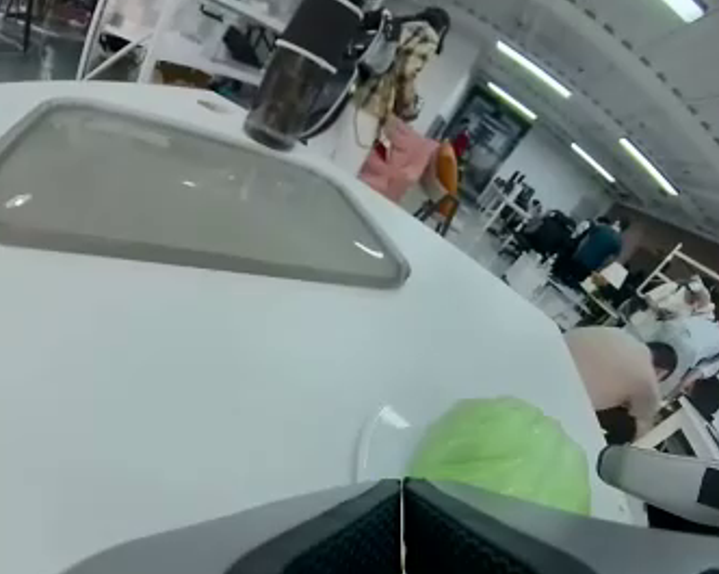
[INFO] the cabbage at x=503, y=458 depth (from camera): 11 cm
[INFO] estimated depth of point x=258, y=440: 13 cm
[INFO] point x=278, y=27 camera range: 183 cm
[INFO] point x=126, y=137 farther than point x=96, y=345 by: 15 cm
